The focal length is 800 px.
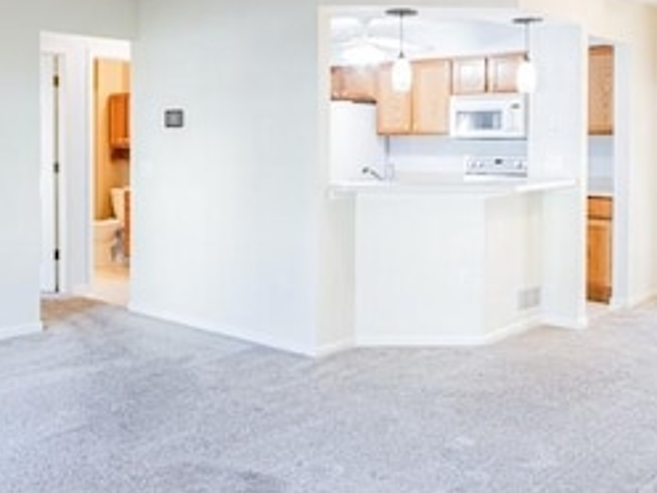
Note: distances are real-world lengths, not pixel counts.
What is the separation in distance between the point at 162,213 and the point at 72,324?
102cm

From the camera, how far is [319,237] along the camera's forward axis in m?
4.98

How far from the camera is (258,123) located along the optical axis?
203 inches

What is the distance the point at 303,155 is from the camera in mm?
4943

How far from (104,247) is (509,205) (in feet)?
16.1

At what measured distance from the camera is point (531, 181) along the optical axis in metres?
5.74

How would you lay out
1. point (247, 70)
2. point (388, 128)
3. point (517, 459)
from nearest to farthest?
point (517, 459)
point (247, 70)
point (388, 128)

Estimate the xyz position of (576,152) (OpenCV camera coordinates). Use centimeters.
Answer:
(178, -71, 589)

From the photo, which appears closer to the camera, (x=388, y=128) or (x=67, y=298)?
(x=67, y=298)

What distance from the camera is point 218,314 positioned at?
5.57 meters

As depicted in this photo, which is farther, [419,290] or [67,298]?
[67,298]

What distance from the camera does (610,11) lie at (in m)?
6.10

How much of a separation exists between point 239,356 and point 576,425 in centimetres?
199

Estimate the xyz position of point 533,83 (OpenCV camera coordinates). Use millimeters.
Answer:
(1483, -1204, 5829)

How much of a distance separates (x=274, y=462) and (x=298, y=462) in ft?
0.32

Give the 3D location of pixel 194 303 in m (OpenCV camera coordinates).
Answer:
(-0.96, 0.39, 5.72)

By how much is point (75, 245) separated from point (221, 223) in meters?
2.11

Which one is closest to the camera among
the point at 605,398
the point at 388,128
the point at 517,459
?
the point at 517,459

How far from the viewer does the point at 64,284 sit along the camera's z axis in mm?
6891

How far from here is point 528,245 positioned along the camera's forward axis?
5.88 meters

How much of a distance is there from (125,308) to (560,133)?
3562 millimetres

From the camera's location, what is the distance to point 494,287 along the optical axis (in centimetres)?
551
